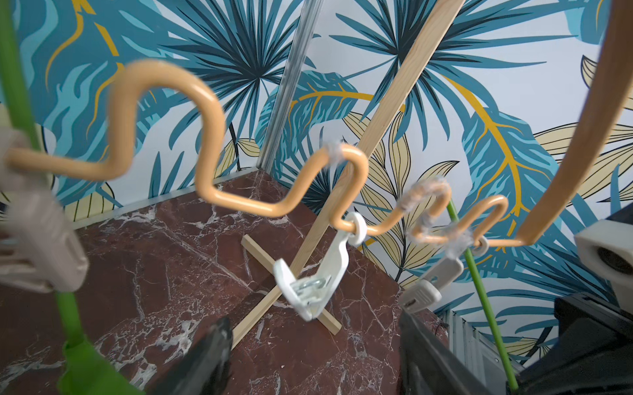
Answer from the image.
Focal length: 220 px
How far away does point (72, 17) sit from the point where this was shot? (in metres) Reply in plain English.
The camera sees point (72, 17) at a depth of 0.284 metres.

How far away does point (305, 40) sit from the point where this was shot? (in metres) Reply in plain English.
The camera sees point (305, 40) at a depth of 0.606 metres.

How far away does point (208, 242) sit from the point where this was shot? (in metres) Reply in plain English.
The camera sees point (208, 242) at a depth of 0.480 metres.

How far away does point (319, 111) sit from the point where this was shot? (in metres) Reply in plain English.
The camera sees point (319, 111) at a depth of 0.661 metres.

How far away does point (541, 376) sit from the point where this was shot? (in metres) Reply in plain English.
The camera sees point (541, 376) at a depth of 0.152 metres.

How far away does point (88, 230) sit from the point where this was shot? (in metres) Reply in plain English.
The camera sees point (88, 230) at a depth of 0.396 metres.

